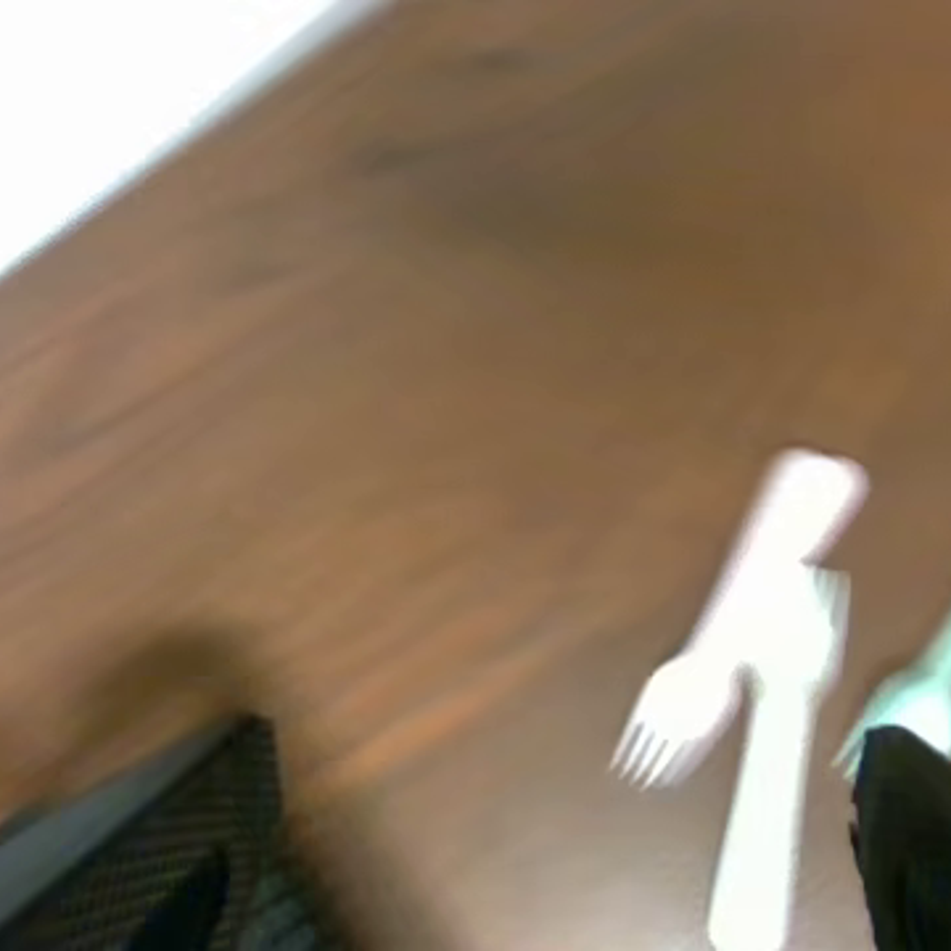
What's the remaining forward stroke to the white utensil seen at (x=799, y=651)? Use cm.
about 23.1 cm
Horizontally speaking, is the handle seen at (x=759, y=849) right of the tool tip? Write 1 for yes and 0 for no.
1
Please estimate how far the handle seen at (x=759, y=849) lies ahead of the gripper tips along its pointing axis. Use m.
about 0.188 m
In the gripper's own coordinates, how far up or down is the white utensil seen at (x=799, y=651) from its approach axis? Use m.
0.152 m down
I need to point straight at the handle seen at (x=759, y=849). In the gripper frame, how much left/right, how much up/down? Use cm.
8.2 cm to the right, then 22.0 cm down
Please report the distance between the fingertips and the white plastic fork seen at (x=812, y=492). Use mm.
about 305 mm
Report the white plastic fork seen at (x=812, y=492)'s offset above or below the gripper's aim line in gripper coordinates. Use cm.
9.4 cm down
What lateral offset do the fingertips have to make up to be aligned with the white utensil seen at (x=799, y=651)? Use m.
0.101 m to the right
